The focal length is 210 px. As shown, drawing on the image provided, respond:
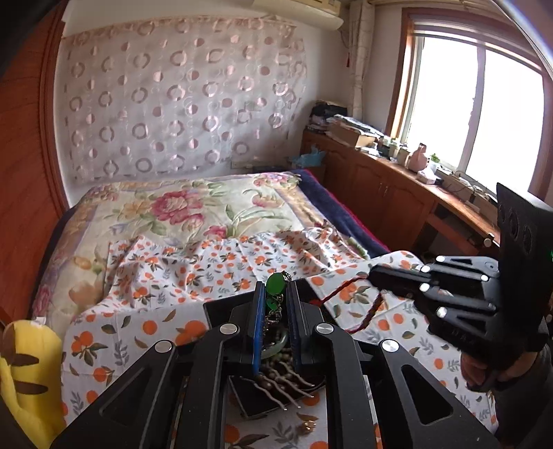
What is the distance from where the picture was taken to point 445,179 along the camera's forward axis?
1.175 m

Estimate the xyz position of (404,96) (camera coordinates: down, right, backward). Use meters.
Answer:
(-1.266, 1.173, -1.357)

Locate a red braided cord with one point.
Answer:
(371, 312)

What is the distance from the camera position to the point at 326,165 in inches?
73.28

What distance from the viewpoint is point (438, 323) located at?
0.098 metres

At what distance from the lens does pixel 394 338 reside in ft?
0.829

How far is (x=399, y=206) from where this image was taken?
126.8cm

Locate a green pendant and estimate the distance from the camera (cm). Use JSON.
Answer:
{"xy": [275, 284], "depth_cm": 12.5}

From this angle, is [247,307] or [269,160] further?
[269,160]

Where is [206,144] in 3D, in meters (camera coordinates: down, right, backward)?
(-0.826, -0.631, -1.747)

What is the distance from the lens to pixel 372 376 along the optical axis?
2.42 inches

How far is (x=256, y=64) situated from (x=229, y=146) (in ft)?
2.754

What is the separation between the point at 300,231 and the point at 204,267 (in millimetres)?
396

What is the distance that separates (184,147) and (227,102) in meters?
0.562

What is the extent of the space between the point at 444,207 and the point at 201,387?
143.8 cm

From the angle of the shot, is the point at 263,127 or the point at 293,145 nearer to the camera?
the point at 263,127

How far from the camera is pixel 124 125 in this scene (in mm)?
1278

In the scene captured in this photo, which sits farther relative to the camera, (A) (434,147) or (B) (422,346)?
(A) (434,147)

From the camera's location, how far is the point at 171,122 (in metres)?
1.473
